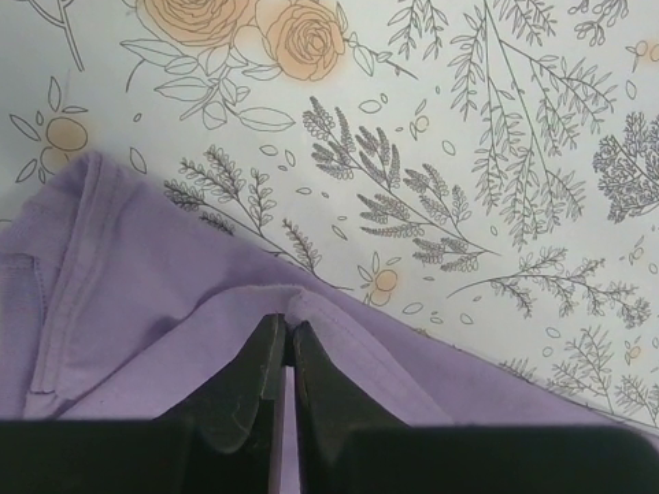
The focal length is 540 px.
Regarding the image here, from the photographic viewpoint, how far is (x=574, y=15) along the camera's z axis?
222mm

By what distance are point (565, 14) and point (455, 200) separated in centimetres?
8.3

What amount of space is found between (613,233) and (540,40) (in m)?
0.106

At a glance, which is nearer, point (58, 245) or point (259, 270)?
point (58, 245)

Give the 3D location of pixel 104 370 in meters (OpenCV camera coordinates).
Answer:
(-0.085, 0.047, 0.196)

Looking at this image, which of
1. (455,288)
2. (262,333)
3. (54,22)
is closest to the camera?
(262,333)

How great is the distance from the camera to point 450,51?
0.686ft

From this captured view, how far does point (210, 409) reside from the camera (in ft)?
0.267

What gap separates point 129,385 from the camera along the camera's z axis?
0.200 m

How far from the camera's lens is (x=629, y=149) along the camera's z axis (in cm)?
25.6

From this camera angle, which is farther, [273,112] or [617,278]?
[617,278]

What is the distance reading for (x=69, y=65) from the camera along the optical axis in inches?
6.57

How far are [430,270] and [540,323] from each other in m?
0.076

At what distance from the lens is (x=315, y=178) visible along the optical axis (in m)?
0.209

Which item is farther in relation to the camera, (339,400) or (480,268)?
(480,268)

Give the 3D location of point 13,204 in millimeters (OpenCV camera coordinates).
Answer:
(-107, -15, 175)

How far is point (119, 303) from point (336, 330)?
0.087m

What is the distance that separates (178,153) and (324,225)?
0.208ft

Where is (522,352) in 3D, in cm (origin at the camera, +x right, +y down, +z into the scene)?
(9.9, 5.4, 28.0)

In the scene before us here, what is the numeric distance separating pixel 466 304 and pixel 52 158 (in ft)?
0.610

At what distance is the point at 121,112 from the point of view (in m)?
0.177

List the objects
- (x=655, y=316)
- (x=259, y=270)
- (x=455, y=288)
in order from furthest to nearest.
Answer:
(x=655, y=316) > (x=455, y=288) > (x=259, y=270)

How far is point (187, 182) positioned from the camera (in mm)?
193
